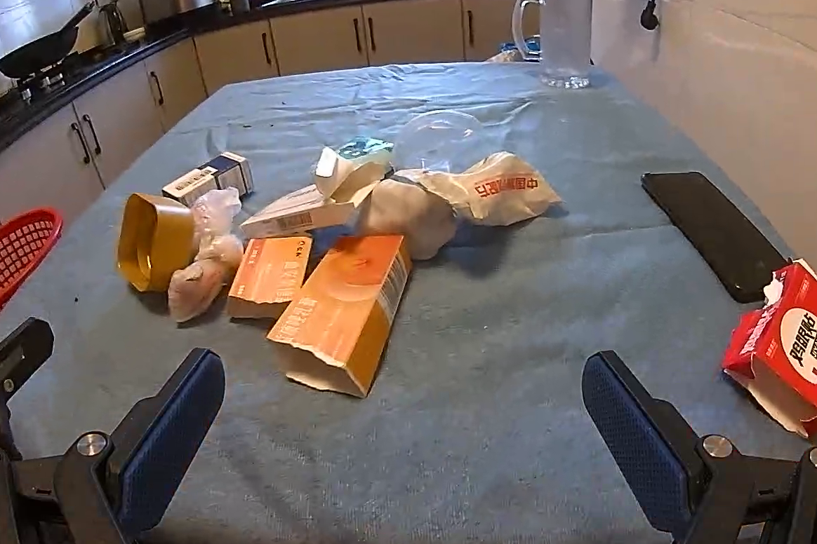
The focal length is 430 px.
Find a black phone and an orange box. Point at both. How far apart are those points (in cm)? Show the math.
Black phone: at (736, 251), depth: about 25.4 cm
Orange box: at (331, 333), depth: about 21.2 cm
Offset across the image: about 29.1 cm
Depth offset = 25.4 - 21.2 = 4.2 cm
Distance = sqrt(offset across the image^2 + depth offset^2) = sqrt(29.1^2 + 4.2^2) = 29.4 cm
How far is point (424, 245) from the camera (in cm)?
28.4
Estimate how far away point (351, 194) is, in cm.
27.7
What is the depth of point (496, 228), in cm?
31.9
